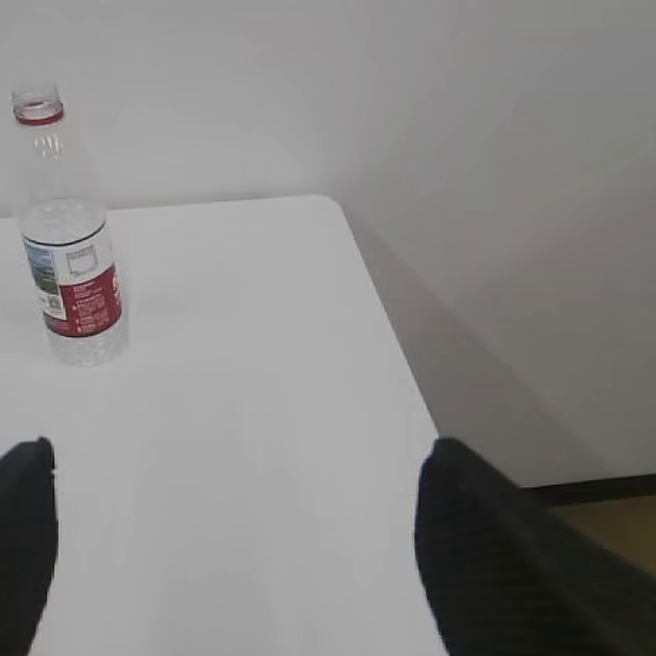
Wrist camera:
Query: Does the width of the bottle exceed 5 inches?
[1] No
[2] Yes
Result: 1
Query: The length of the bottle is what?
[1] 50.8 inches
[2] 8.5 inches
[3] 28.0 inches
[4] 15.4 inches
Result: 2
